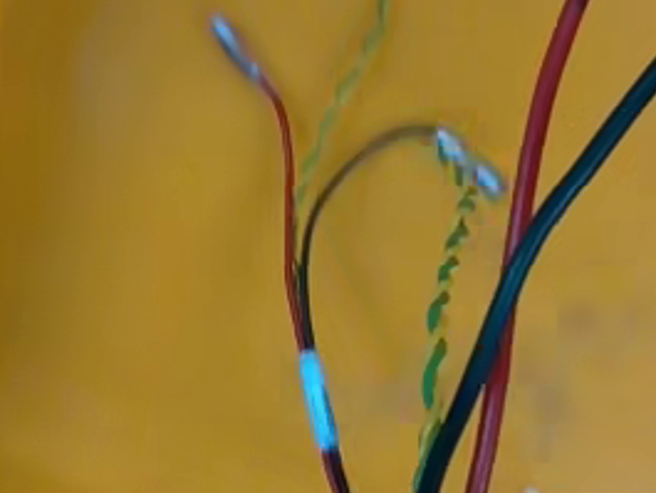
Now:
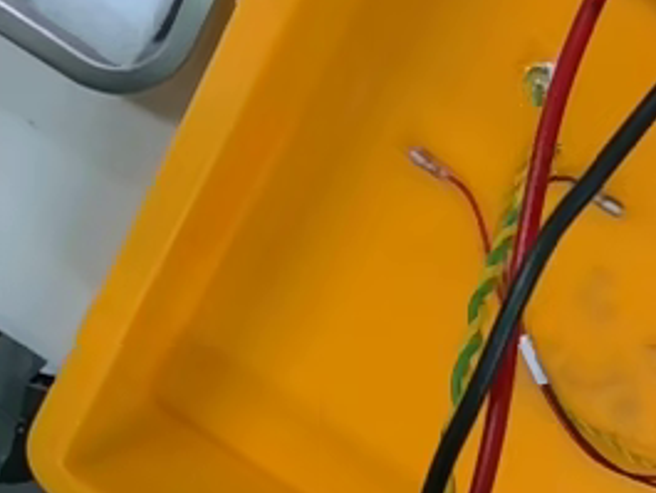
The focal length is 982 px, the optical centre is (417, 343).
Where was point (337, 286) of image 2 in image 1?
[109, 313]
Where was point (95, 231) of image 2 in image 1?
out of view
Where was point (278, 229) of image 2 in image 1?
[3, 246]
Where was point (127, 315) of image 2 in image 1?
out of view
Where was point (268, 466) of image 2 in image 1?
out of view
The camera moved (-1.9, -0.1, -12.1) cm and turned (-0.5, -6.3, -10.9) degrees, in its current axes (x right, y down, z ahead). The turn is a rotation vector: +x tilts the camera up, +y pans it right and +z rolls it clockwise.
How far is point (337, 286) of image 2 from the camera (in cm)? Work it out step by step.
Match in image 1: (109, 313)
Lens distortion: small
Without the rotation = (109, 313) rotated by (0.5, 6.3, 10.9) degrees = (235, 259)
Parallax in x = 235 - 337 = -102 px
Pixels from centre = 235 - 417 = -182 px
Depth = (focal length * move right - pixels from centre * move ahead) / parallax = (982 * (-1.9) - (-182) * (-12.1)) / (-102) = (-1865.8 - 2202.2) / (-102) = -4068 / (-102) = 39.9 cm
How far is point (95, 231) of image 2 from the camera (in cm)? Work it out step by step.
Match in image 1: out of view, so can't triangulate
Estimated depth ~ 41.8 cm
